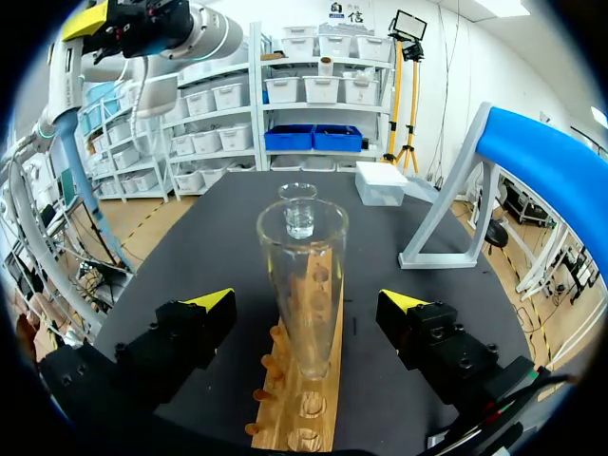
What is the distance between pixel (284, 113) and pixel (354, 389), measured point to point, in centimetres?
My estimate is 232.6 centimetres.
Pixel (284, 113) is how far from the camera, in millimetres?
Its depth is about 1997 millimetres.
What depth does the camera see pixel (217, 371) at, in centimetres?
Approximately 16.3 centimetres.
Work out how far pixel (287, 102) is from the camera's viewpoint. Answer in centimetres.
The depth is 151.1 centimetres.
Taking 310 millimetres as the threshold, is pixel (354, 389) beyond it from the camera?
nope
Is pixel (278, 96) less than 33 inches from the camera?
nope
